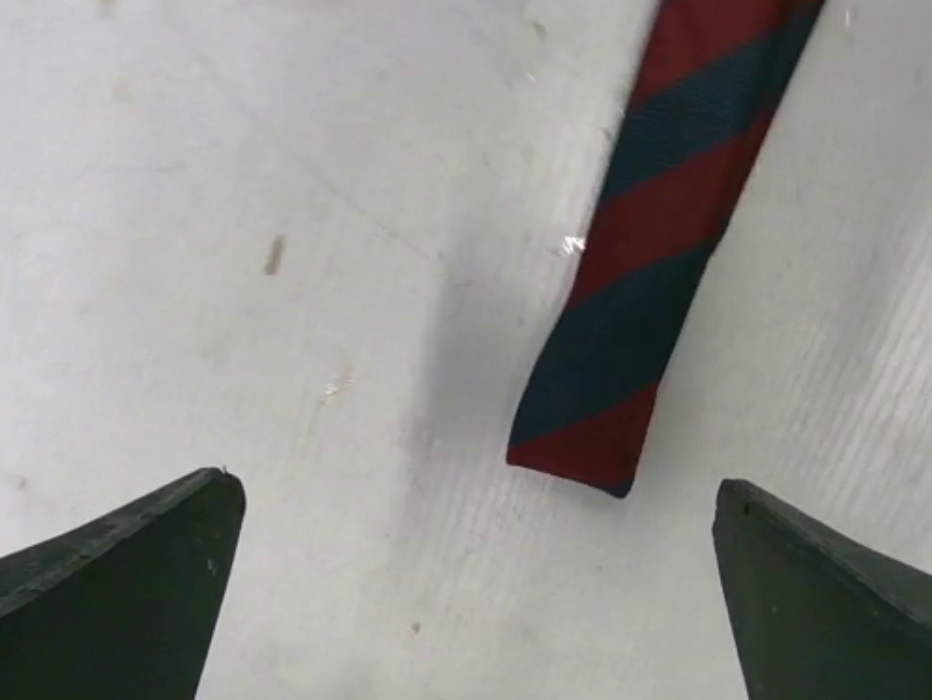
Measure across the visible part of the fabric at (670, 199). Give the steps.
True size: about 3.4 cm
Edges: (607, 174), (727, 222)
Size in pixels = sqrt((727 - 607)^2 + (222 - 174)^2) = 129 px
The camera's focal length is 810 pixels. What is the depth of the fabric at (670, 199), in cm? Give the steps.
Distance = focal length * true size / size in pixels = 810 * 3.4 / 129 = 21.3 cm
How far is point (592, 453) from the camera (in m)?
0.232
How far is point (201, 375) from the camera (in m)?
0.251
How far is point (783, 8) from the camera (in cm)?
20.0
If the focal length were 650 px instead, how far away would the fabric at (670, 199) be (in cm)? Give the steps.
Distance = focal length * true size / size in pixels = 650 * 3.4 / 129 = 17.1 cm
